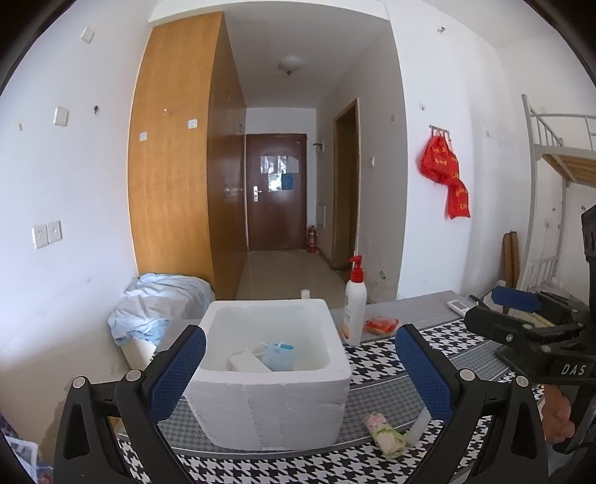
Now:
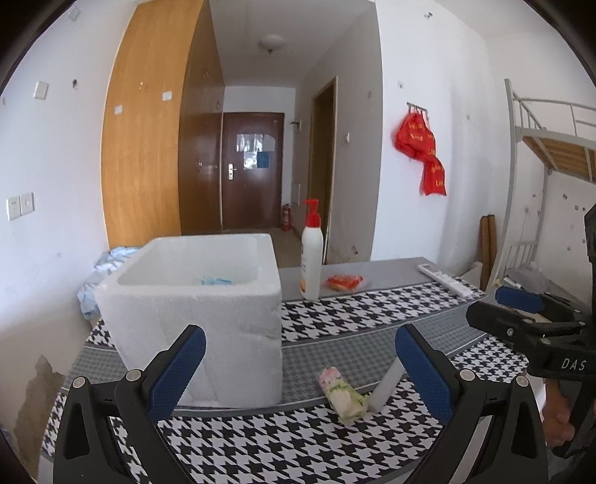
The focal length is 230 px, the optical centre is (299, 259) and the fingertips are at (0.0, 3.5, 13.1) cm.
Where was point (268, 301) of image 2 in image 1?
[341, 383]
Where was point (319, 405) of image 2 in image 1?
[366, 443]
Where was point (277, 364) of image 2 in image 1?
[340, 420]
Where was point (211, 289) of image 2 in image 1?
[296, 376]
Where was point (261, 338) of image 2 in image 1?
[331, 405]
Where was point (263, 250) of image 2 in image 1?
[328, 326]
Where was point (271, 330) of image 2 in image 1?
[341, 399]
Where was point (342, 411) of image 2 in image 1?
[386, 449]
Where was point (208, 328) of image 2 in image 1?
[290, 403]
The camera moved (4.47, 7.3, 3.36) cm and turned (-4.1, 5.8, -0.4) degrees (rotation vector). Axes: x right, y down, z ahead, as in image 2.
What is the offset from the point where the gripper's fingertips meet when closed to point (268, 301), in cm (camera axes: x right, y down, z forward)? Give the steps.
Match in image 1: (341, 383)
Lens distortion: too large to triangulate
Estimated depth ~ 17.3 cm
Right of the camera = (x - centre x) * depth / focal length = (268 - 299) * 17.3 / 230 = -2.3 cm
Down from the camera = (y - centre y) * depth / focal length = (301 - 259) * 17.3 / 230 = 3.2 cm
Offset = (right, down, depth) - fingertips = (-2.3, 3.2, 17.3) - (0.0, 3.5, 13.1) = (-2.3, -0.3, 4.2) cm
Between the fingers? no
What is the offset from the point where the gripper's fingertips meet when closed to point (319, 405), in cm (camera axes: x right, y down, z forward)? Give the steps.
Match in image 1: (366, 443)
Lens distortion: too large to triangulate
Estimated depth ~ 23.5 cm
Right of the camera ~ 2.4 cm
Down from the camera ~ 17.5 cm
Offset = (right, down, depth) - fingertips = (2.4, 17.5, 23.5) - (0.0, 3.5, 13.1) = (2.4, 14.0, 10.4) cm
Between the fingers? no
